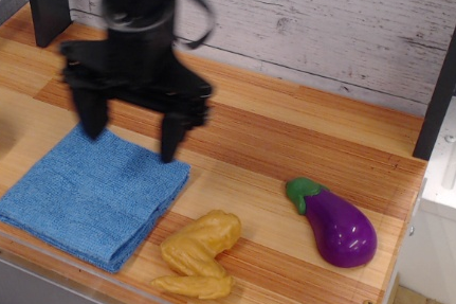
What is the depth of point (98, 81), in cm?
41.0
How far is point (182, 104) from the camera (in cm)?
39.4
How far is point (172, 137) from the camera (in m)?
0.412
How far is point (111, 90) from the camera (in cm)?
41.3
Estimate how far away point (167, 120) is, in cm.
40.1
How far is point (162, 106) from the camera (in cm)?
40.8
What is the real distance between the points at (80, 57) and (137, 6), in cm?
6.5
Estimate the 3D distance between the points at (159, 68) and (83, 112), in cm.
6.5
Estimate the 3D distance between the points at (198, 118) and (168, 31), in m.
0.057
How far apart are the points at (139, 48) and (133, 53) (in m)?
0.006
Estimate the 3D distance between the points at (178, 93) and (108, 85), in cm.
4.7
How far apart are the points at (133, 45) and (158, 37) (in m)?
0.017
